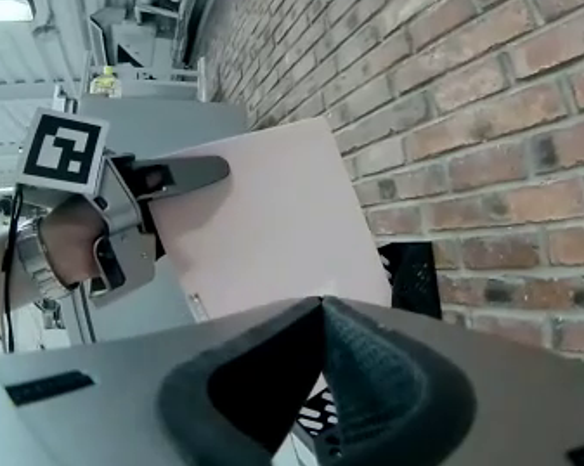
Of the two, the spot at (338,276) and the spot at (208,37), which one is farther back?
the spot at (208,37)
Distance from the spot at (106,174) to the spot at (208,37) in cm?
around 167cm
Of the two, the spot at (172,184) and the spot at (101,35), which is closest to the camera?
the spot at (172,184)
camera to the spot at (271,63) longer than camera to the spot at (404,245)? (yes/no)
yes
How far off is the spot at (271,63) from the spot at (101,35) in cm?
around 169cm
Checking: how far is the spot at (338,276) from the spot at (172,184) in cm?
around 22cm
